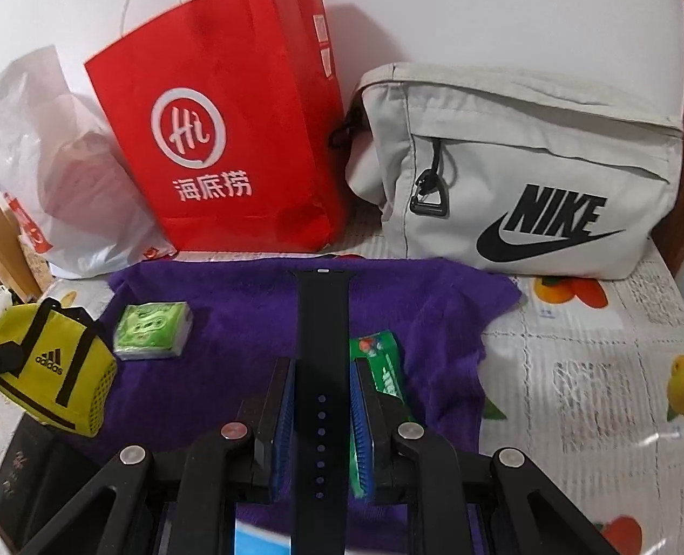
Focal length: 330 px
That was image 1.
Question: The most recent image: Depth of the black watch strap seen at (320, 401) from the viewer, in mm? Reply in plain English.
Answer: Roughly 115 mm from the viewpoint.

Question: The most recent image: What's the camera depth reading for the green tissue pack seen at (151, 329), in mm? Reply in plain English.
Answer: About 263 mm from the camera.

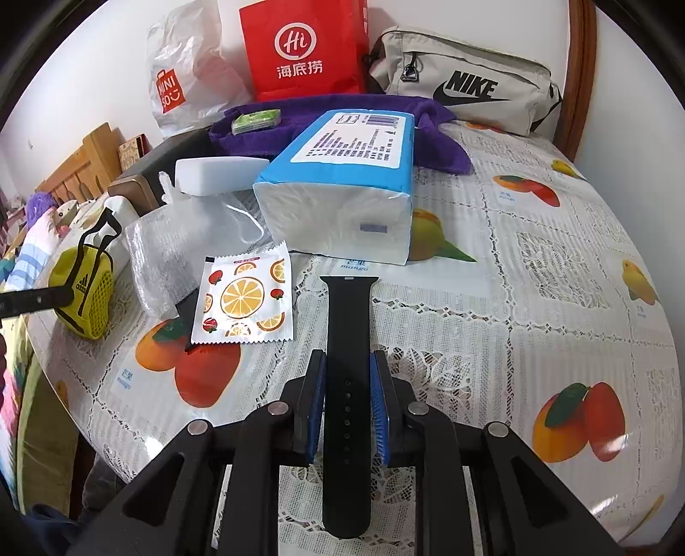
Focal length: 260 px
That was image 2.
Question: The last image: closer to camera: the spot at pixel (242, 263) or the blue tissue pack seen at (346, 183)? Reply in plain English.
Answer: The blue tissue pack seen at (346, 183) is nearer.

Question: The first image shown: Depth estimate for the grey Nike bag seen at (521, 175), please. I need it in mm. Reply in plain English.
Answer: Around 221 mm.

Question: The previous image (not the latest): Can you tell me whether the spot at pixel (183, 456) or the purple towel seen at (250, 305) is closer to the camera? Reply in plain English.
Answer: The spot at pixel (183, 456), by the look of it.

